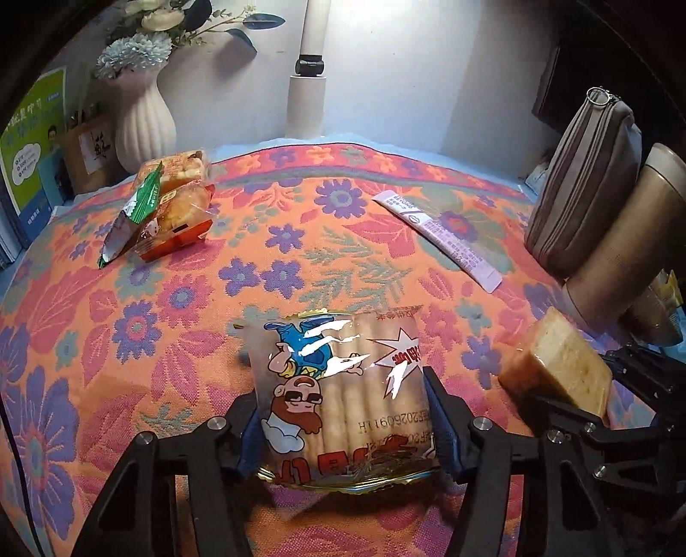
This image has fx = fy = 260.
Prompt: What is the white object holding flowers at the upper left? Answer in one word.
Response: Vase

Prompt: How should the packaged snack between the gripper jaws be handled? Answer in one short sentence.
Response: Grip it gently by the sides so the contents don't get crushed.

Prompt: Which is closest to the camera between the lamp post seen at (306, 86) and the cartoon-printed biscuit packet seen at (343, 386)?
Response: cartoon-printed biscuit packet

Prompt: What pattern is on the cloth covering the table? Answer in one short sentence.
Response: It has a colourful pattern of flowers and leaves on an orange background.

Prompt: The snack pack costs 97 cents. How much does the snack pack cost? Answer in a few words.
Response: 97 cents

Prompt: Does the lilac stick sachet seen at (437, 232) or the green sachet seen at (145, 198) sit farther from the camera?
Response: lilac stick sachet

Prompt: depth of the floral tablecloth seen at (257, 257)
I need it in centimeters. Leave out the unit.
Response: 17.5

